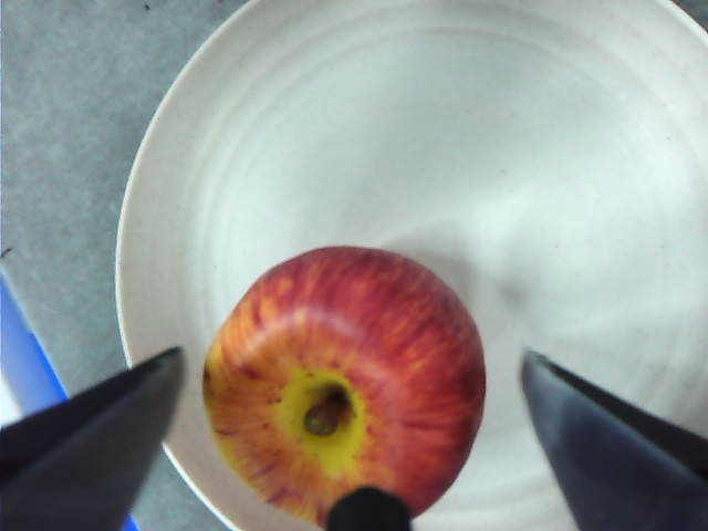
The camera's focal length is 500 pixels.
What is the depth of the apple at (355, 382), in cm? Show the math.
True size ≈ 6.5 cm
Edges: (205, 398), (483, 369)
Size in the image = √((483 - 205)² + (398 - 369)²) = 280 px
Depth = focal length × true size / size in the image = 500 × 6.5 / 280 = 11.6 cm
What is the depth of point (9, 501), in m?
0.07
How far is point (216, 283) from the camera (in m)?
0.18
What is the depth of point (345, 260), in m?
0.12
